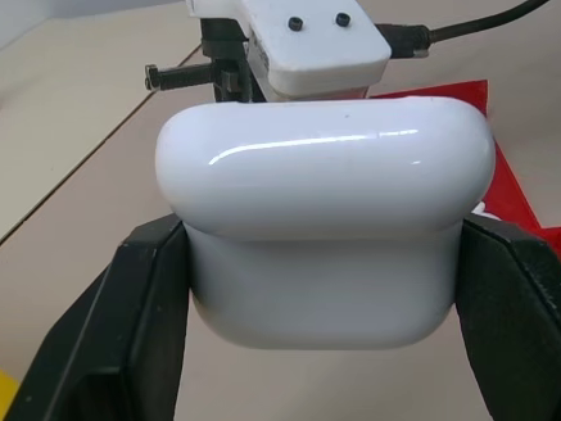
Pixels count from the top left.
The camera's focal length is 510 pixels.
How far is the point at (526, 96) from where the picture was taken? 32.8 centimeters
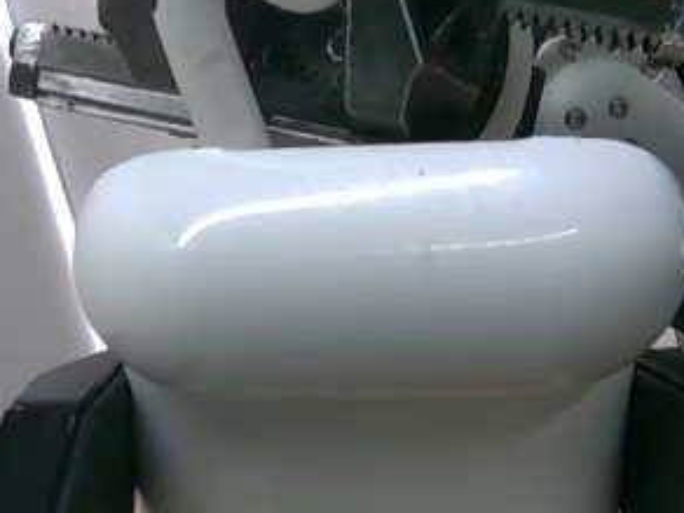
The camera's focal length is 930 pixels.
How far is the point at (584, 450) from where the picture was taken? 8.7 centimeters
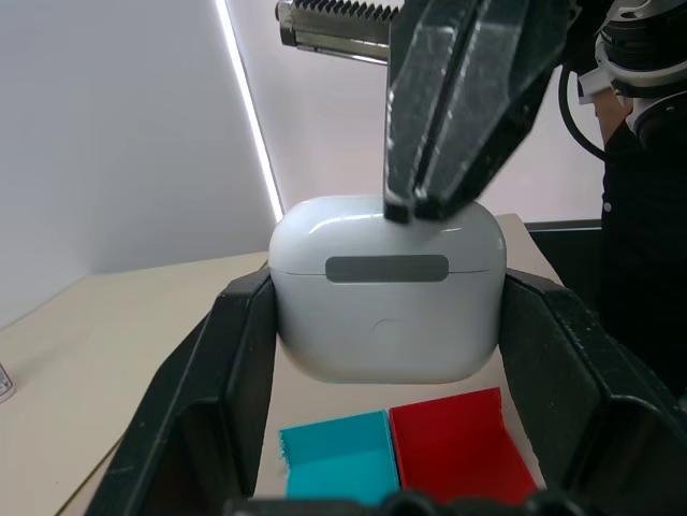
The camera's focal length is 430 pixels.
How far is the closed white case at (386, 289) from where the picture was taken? 8.8 centimeters
